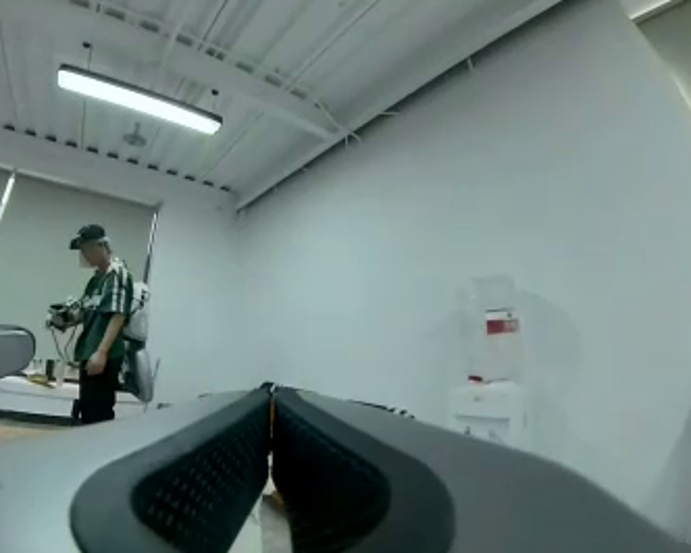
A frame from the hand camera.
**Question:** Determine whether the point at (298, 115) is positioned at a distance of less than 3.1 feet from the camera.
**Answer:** No

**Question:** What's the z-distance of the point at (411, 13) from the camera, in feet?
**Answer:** 5.2 feet

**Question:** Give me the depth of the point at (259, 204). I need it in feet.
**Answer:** 11.8 feet

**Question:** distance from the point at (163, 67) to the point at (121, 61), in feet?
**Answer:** 1.6 feet

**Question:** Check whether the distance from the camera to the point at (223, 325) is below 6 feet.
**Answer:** No

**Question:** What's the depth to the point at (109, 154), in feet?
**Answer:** 9.0 feet

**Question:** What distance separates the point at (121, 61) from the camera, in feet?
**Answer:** 5.2 feet

